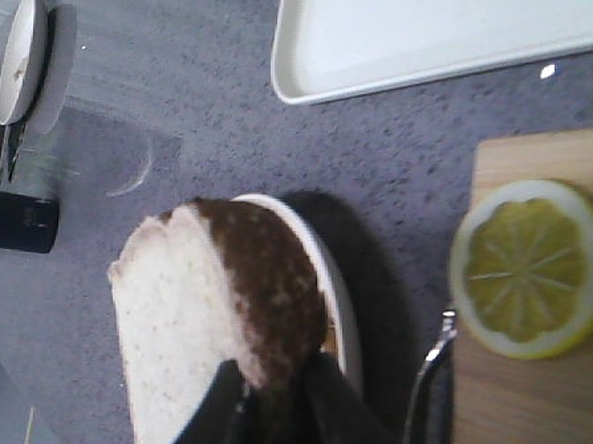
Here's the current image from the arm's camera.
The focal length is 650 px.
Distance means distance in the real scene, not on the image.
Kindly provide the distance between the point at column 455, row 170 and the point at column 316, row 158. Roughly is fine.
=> 4 inches
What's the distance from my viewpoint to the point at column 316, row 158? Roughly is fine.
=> 14 inches
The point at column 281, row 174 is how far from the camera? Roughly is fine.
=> 15 inches
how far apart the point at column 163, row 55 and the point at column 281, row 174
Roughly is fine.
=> 10 inches
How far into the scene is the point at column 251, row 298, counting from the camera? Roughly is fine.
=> 4 inches
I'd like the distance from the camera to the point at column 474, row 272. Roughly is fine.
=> 9 inches
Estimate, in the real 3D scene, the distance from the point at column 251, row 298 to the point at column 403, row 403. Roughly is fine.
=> 7 inches
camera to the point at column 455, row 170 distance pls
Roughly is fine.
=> 11 inches
